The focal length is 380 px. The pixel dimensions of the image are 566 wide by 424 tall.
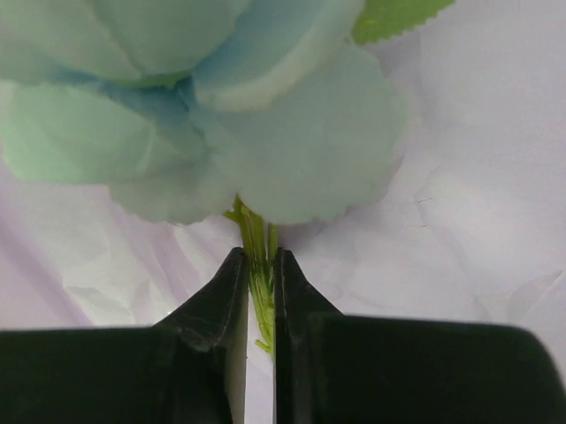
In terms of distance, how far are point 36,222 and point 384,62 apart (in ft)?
0.557

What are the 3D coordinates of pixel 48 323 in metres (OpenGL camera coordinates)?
(-0.133, -0.063, -0.206)

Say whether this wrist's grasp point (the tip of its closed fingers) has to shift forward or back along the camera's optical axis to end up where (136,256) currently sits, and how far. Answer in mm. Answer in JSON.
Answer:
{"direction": "forward", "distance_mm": 26}

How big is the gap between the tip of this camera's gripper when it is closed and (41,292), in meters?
0.128

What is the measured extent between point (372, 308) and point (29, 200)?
163 millimetres

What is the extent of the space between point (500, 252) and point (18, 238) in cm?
21.2

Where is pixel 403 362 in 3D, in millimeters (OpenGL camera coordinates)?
(10, -13, -33)

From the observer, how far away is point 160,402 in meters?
0.042

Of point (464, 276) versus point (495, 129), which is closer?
point (495, 129)

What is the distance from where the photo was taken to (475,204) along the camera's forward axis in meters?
0.120

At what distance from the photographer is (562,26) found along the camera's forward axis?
9.0cm

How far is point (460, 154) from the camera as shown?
0.112 m

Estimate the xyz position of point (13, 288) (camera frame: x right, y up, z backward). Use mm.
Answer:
(-148, -42, -198)

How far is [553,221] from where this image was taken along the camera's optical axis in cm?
11.8

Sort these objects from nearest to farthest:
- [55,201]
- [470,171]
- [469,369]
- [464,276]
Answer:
[469,369] → [470,171] → [464,276] → [55,201]

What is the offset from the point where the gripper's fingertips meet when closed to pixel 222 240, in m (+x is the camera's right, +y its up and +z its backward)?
(-0.010, 0.005, -0.005)

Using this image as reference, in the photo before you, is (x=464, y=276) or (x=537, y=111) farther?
(x=464, y=276)

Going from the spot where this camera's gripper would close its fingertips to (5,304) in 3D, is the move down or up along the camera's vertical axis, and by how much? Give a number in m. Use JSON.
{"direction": "down", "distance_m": 0.035}

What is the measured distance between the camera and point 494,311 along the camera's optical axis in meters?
0.142

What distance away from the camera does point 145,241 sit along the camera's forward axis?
0.551ft

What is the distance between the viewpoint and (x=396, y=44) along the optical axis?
9.9 centimetres

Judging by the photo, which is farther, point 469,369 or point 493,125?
point 493,125

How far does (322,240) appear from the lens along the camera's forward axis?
0.142 metres

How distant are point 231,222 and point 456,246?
0.081m

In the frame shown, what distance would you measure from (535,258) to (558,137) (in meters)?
0.042

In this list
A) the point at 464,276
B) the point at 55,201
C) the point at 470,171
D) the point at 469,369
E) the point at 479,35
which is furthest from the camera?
the point at 55,201

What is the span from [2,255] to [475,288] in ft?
0.728
